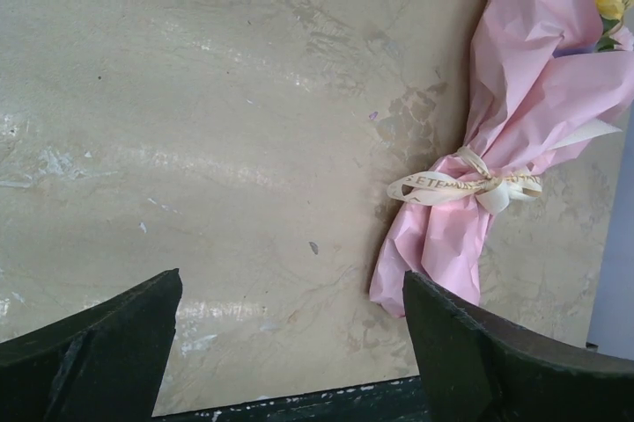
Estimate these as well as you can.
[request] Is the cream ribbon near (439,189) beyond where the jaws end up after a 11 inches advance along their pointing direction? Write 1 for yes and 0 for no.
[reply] 0
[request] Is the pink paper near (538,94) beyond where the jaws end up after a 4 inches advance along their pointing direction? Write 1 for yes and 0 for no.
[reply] 1
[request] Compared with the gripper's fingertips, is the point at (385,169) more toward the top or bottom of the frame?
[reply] top
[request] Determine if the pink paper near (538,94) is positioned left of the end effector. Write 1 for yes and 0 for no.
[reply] 0
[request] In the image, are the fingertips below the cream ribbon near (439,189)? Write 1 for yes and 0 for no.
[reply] 1
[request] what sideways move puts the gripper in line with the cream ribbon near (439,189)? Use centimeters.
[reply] right: 13 centimeters
